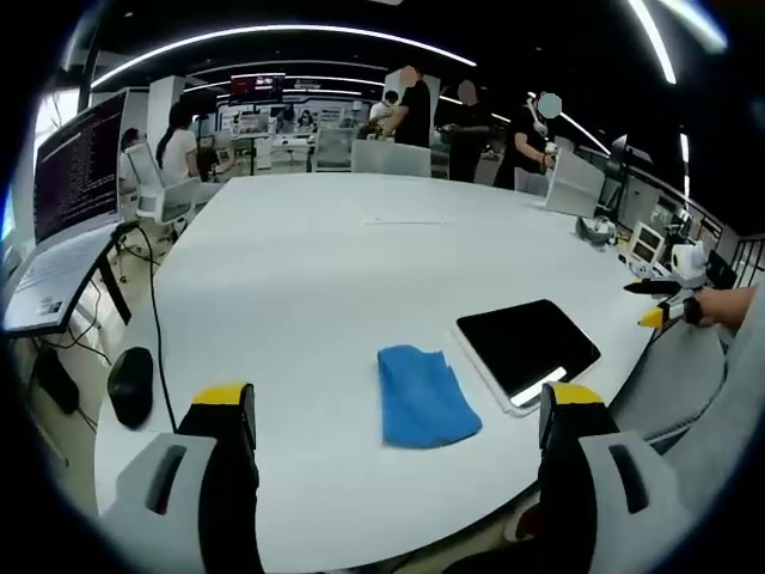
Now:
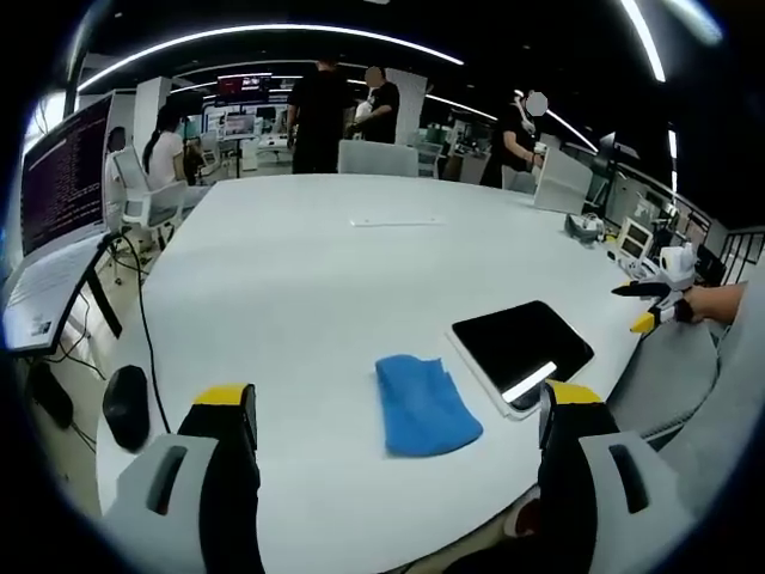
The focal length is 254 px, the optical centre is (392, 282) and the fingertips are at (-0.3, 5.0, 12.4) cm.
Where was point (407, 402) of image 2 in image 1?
[407, 393]
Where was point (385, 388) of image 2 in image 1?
[385, 378]
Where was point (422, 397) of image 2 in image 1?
[422, 389]
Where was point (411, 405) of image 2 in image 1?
[411, 397]
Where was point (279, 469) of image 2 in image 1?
[278, 458]
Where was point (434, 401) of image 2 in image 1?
[434, 393]
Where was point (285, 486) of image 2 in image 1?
[283, 477]
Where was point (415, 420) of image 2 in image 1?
[414, 411]
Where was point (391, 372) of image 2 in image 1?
[392, 362]
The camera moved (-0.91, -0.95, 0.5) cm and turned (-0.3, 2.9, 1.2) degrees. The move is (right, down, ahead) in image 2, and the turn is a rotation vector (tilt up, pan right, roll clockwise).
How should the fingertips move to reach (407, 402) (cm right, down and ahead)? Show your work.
Same point in image 1: (407, 393)
Lens distortion: too large to triangulate
Estimated depth ≈ 23.1 cm
Right of the camera ≈ 1.4 cm
Down from the camera ≈ 11.9 cm
Offset = (right, down, depth) − fingertips = (1.4, 11.9, 23.1) − (-0.3, 5.0, 12.4) = (1.7, 6.9, 10.7) cm
Between the fingers? no
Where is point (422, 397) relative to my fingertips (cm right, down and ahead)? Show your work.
Same point in image 1: (422, 389)
Lens distortion: too large to triangulate
Estimated depth ≈ 23.8 cm
Right of the camera ≈ 3.0 cm
Down from the camera ≈ 11.7 cm
Offset = (right, down, depth) − fingertips = (3.0, 11.7, 23.8) − (-0.3, 5.0, 12.4) = (3.3, 6.7, 11.4) cm
Between the fingers? no
